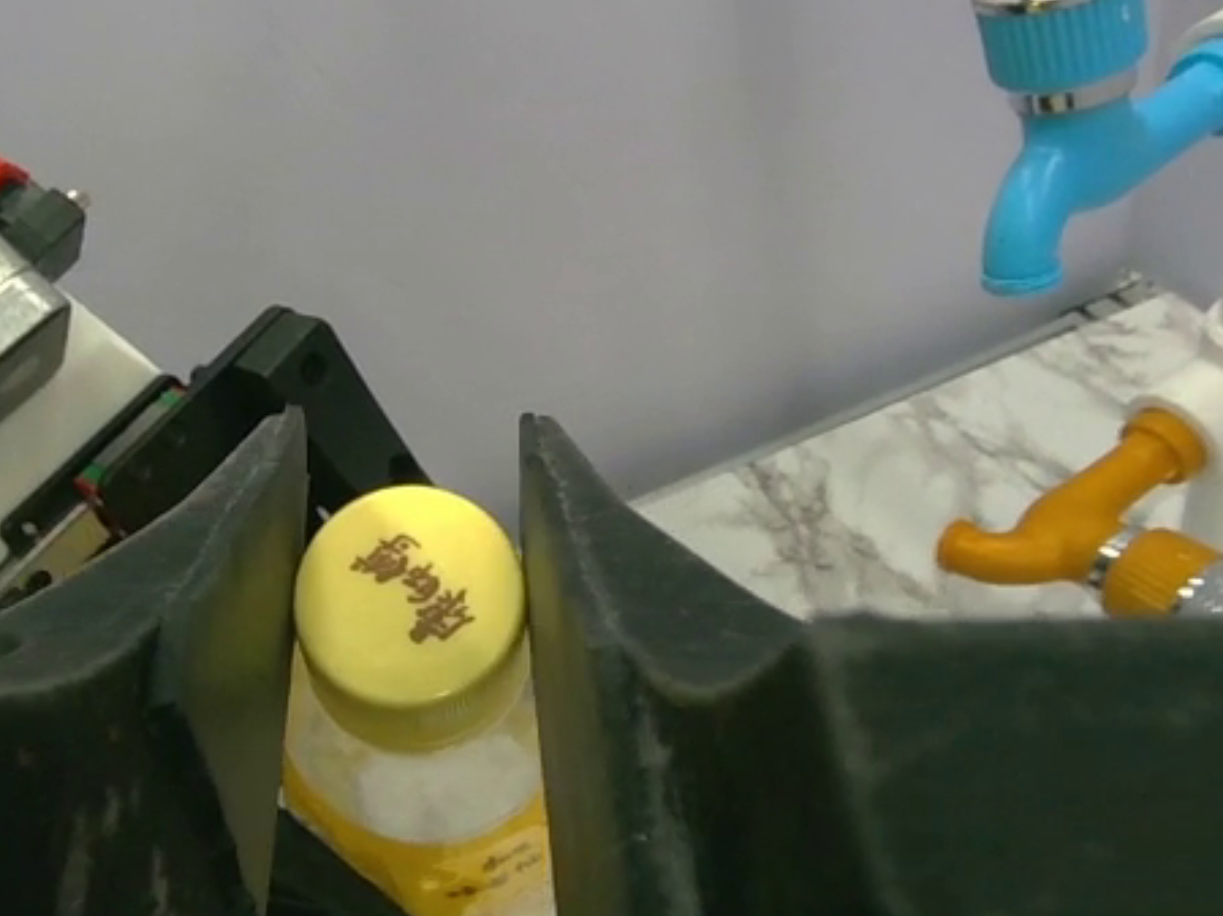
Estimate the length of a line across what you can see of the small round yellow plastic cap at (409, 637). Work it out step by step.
True size: about 3.1 cm
Endpoints: (404, 487), (414, 748)
Size in pixels = sqrt((414 - 404)^2 + (748 - 487)^2) = 261 px
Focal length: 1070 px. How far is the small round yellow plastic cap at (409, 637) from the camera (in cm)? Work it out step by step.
Distance = focal length * true size / size in pixels = 1070 * 3.1 / 261 = 12.7 cm
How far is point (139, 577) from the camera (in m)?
0.090
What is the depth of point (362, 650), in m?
0.123
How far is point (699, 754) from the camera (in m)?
0.042
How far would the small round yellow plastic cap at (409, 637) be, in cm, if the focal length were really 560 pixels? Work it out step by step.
Distance = focal length * true size / size in pixels = 560 * 3.1 / 261 = 6.7 cm
